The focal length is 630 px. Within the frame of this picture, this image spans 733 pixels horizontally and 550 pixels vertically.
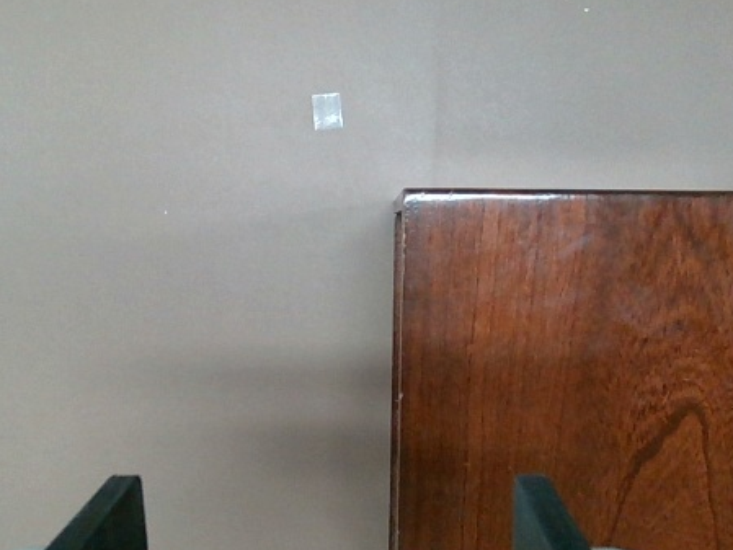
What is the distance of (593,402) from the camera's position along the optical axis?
1.139 feet

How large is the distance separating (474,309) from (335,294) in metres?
0.227

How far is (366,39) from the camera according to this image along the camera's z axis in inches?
21.08

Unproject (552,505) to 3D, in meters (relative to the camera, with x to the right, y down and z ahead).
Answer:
(0.039, 0.049, 0.135)

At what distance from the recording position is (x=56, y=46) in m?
0.538

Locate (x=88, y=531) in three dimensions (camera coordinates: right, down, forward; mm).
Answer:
(-56, 52, 123)

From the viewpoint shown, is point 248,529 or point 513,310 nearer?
point 513,310

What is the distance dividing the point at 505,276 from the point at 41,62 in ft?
1.474

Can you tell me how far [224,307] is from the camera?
0.556 m

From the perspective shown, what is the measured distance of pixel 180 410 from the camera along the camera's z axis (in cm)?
56.5

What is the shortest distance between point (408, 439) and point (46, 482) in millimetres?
406

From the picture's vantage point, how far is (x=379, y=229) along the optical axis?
1.802ft

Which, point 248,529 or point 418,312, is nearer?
point 418,312

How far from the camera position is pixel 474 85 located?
0.538m

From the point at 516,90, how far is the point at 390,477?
344mm

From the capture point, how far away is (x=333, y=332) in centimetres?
55.7

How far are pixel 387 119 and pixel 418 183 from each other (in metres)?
0.060

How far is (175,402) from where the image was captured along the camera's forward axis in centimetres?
56.4

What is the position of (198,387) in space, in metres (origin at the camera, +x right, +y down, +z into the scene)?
(-0.152, 0.102, 0.563)

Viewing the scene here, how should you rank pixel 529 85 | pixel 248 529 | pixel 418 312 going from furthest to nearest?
pixel 248 529
pixel 529 85
pixel 418 312

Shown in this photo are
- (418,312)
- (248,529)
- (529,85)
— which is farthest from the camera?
(248,529)

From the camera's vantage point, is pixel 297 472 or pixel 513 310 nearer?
pixel 513 310

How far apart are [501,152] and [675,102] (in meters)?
0.147
